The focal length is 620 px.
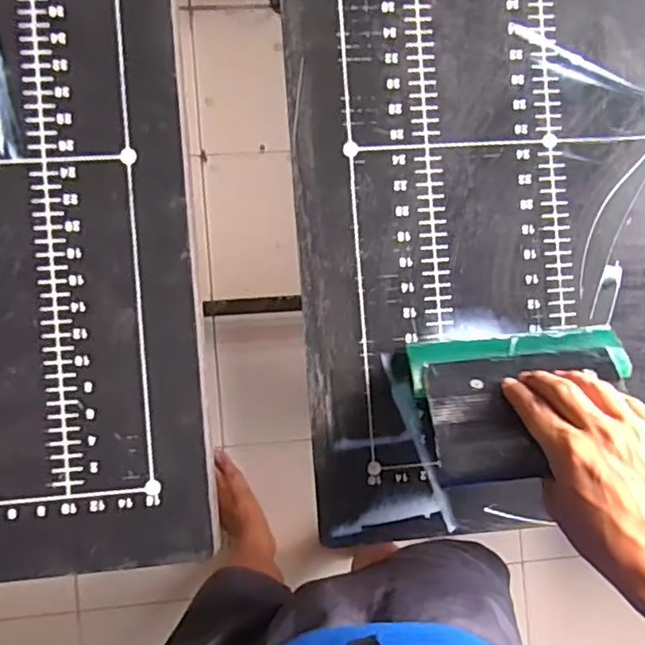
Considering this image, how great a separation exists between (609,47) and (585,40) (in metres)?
0.02

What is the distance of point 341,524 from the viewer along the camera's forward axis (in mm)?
486

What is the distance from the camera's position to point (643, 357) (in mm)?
466

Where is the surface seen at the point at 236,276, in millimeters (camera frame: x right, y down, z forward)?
(-173, -99, 1452)

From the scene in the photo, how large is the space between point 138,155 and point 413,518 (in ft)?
1.14

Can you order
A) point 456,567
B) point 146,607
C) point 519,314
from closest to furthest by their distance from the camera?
point 519,314, point 456,567, point 146,607

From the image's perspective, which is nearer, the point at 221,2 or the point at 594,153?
the point at 594,153

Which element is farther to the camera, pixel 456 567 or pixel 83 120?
pixel 456 567

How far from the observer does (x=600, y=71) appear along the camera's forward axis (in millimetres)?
480

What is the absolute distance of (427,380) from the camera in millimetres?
442

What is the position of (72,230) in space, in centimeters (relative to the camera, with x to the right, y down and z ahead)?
(-17.8, -6.7, 51.9)

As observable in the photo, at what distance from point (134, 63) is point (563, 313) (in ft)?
1.25

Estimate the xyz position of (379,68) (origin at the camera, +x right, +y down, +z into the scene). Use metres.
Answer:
(0.049, -0.198, 0.500)

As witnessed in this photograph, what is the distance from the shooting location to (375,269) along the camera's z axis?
0.49 metres

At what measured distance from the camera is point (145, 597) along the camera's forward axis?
4.796 feet

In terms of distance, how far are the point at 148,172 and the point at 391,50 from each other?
0.21m

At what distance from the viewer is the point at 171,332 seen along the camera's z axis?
0.50 m

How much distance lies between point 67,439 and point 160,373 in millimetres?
82

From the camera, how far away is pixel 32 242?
518 millimetres

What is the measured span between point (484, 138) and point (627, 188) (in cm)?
12.3

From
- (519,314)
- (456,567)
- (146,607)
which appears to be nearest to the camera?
(519,314)

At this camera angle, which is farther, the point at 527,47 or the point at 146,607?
the point at 146,607

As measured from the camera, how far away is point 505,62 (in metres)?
0.49
